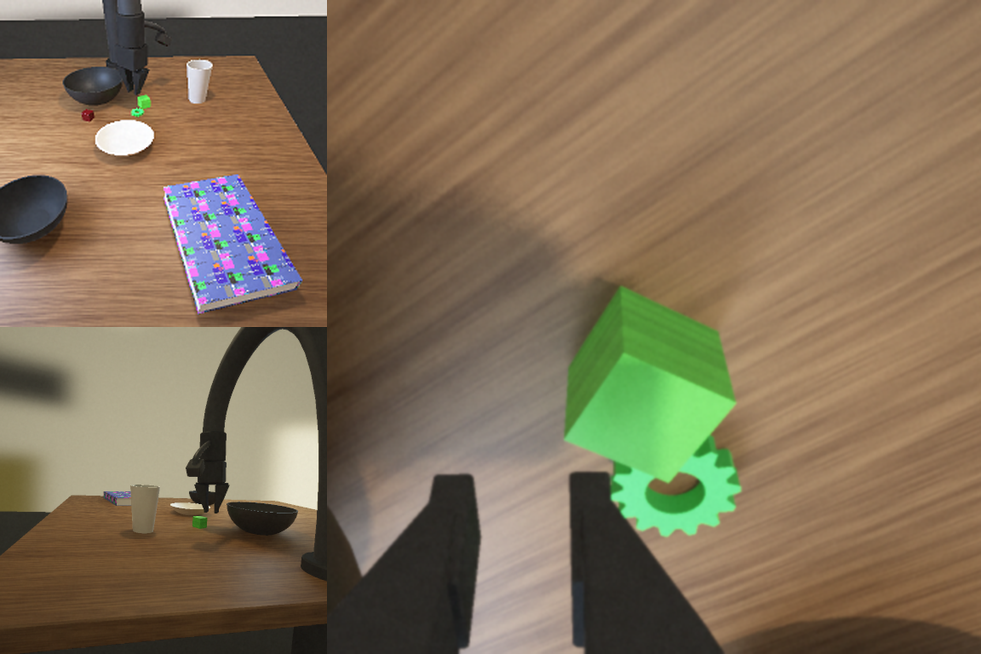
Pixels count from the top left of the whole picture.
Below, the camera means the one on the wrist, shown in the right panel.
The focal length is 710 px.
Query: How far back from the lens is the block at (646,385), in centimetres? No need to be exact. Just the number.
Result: 15
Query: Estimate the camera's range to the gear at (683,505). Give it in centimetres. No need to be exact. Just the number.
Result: 20
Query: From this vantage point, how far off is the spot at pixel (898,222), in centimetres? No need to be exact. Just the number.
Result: 16
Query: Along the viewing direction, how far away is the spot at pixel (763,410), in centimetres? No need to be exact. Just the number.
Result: 19
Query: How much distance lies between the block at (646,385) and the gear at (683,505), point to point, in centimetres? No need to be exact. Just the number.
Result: 7
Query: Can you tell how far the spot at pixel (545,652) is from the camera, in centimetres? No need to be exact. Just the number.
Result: 25
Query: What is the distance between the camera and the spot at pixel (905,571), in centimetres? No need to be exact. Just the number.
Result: 23
